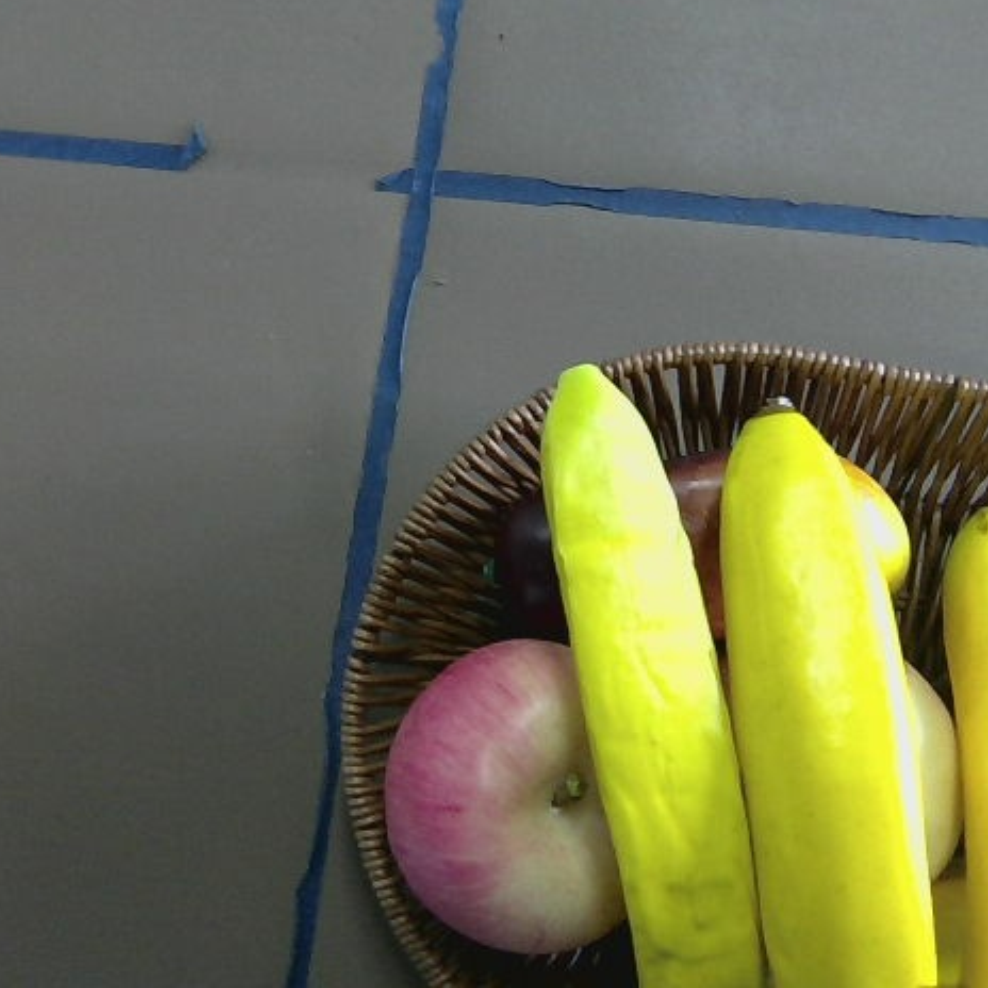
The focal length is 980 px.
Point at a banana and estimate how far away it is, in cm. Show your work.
Location: (661, 733)
Edges: (582, 693), (716, 666)
Apparent size = sqrt((716 - 582)**2 + (693 - 666)**2) = 137 px
Physical size ~ 3.3 cm
Distance = focal length * physical size / apparent size = 980 * 3.3 / 137 = 23.6 cm
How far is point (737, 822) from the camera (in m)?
0.23
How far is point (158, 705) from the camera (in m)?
0.36
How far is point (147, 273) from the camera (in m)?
0.37
